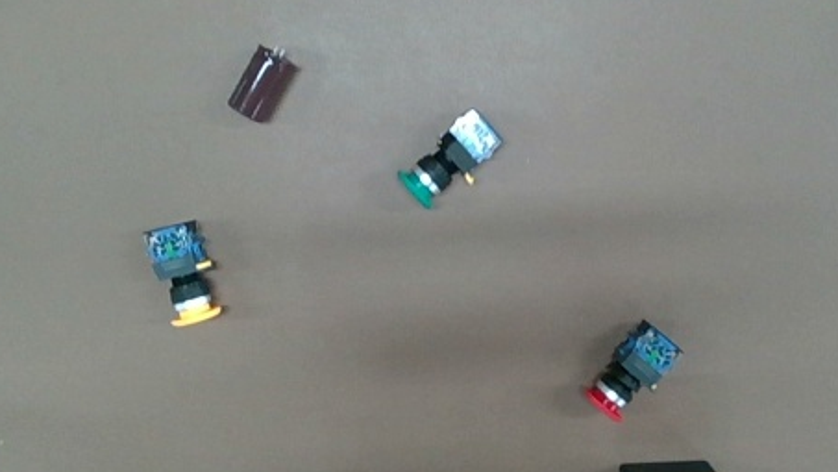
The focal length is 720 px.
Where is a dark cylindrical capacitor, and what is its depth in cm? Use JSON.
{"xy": [269, 74], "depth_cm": 52.7}
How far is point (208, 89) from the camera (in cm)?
55.3
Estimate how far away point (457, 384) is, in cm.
59.2
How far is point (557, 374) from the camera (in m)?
0.589
